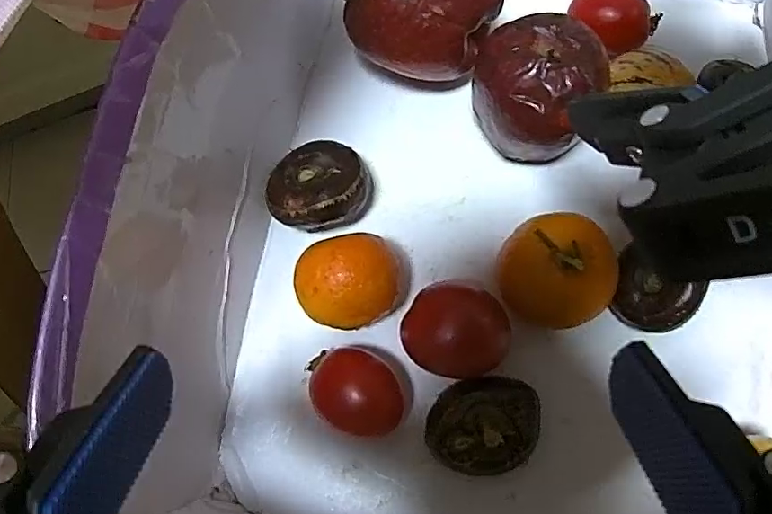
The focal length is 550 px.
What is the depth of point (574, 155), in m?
0.24
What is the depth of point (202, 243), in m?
0.20
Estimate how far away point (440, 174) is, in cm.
24.4
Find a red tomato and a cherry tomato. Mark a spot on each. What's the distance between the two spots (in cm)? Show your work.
Red tomato: pixel (357, 392), depth ≈ 18.8 cm
Cherry tomato: pixel (451, 327), depth ≈ 19.0 cm
Gap in the image plane ≈ 4.1 cm
Depth gap = 19.0 - 18.8 = 0.2 cm
Total distance = √(gap in the image plane² + depth gap²) = √(4.1² + 0.2²) = 4.1 cm
